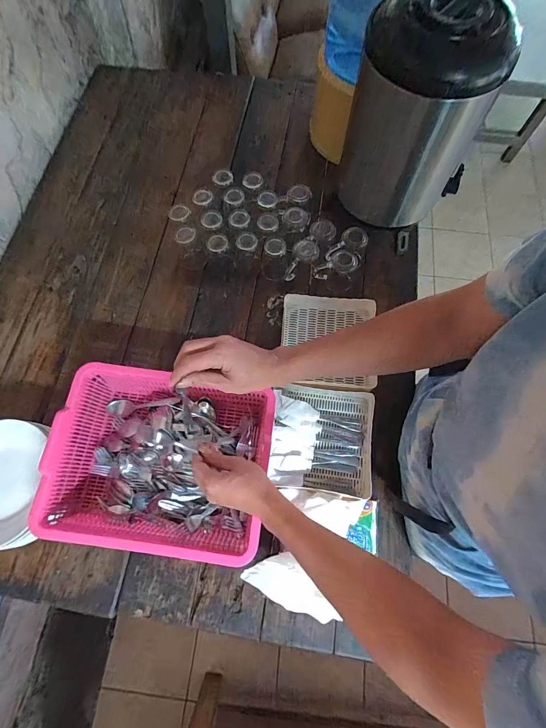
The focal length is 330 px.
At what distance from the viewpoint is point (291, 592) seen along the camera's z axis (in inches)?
21.84

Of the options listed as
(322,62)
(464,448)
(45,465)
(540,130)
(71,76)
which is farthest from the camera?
(540,130)

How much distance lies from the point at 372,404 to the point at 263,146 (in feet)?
2.800

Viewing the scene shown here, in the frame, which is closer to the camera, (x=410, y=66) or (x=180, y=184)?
(x=410, y=66)

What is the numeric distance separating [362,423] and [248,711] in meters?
0.972

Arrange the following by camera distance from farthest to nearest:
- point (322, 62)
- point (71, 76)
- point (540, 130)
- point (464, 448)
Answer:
1. point (540, 130)
2. point (71, 76)
3. point (322, 62)
4. point (464, 448)

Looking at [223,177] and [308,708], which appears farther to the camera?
[308,708]

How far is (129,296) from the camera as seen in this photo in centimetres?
83.2

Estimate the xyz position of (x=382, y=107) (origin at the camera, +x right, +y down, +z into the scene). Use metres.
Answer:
(0.190, -0.444, 0.574)

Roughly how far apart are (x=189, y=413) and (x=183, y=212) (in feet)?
1.564

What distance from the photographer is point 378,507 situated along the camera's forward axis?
66.7cm

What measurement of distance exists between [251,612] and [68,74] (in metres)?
1.515

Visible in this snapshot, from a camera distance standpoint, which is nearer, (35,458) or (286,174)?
(35,458)

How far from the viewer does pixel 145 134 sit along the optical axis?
1002mm

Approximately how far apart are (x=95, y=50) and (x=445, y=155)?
3.923ft

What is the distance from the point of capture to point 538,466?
0.243 metres

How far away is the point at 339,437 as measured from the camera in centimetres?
70.7

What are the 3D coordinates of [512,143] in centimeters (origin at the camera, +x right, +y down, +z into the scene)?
(119.4, -110.2, 165.6)

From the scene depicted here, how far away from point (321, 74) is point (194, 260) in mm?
523

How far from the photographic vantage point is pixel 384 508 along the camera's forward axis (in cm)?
66.6

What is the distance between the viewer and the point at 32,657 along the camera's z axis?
3.678 feet

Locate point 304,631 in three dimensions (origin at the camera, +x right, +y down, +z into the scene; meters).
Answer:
(0.057, 0.486, 0.602)

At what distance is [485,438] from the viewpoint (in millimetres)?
315
